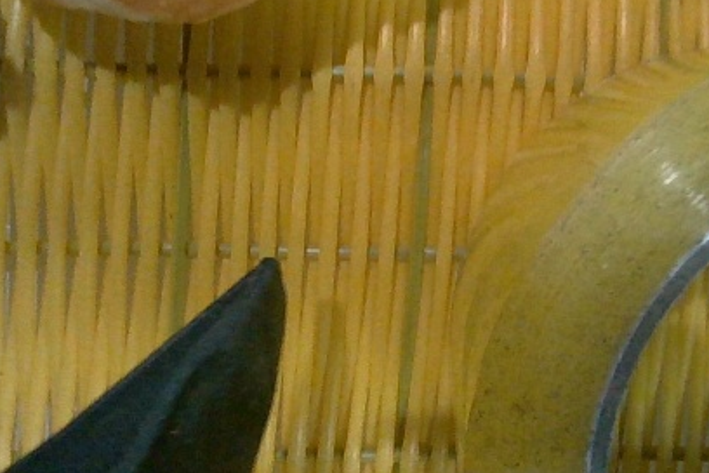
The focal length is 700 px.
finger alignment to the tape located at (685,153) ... right: 2 centimeters and up: 3 centimeters
